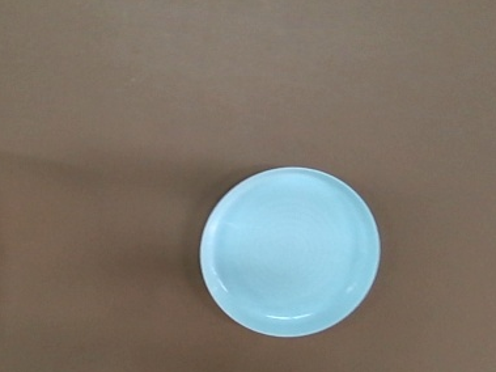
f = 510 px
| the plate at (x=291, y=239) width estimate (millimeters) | 184 |
